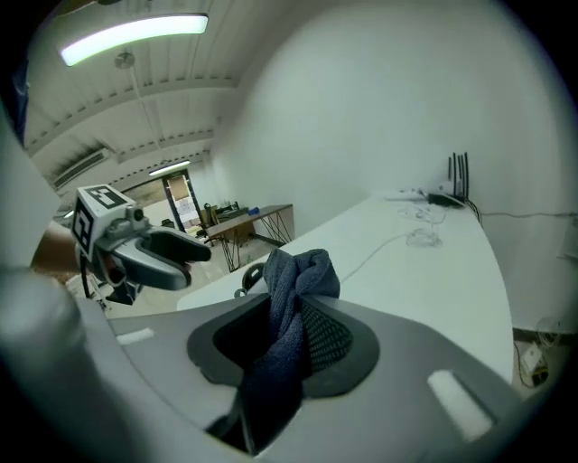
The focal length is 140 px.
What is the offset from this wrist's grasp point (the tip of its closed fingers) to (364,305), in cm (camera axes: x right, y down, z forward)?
(13.9, 8.0, 9.0)

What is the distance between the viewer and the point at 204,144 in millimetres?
3165

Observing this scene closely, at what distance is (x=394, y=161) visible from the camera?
0.687 m

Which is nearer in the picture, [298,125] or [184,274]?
[184,274]

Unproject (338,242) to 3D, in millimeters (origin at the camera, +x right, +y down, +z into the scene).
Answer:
(164, 50, 424)

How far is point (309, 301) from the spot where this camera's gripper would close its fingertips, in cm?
3.0

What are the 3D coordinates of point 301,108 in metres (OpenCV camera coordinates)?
(0.124, -1.054, 0.988)

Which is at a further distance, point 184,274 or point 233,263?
point 233,263

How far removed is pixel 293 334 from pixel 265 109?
1.892m

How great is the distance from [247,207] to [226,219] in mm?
534

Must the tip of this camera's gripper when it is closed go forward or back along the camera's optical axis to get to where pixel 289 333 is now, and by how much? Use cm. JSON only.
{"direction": "back", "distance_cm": 2.2}

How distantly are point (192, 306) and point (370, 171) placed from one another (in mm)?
1154

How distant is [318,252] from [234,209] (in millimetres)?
3180

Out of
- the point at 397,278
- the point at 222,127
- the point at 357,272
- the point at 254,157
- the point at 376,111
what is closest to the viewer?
the point at 397,278

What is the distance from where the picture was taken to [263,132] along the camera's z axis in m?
1.477

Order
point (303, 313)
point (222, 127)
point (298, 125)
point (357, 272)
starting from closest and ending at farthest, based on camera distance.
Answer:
1. point (303, 313)
2. point (357, 272)
3. point (298, 125)
4. point (222, 127)

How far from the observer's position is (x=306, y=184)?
1.324 meters

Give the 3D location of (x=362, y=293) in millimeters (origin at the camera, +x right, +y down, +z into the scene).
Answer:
(140, 123, 220)

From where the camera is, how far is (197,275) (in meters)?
1.976

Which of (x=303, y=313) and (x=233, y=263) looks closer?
(x=303, y=313)

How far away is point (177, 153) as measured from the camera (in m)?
2.973

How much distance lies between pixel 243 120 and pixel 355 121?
1.686m

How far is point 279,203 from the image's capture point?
1.782m

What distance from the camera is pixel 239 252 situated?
2.448 m

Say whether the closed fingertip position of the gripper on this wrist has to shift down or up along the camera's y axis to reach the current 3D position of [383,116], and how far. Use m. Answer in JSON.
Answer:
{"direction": "up", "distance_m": 0.745}

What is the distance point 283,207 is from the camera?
1557 mm

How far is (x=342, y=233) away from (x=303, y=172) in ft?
3.255
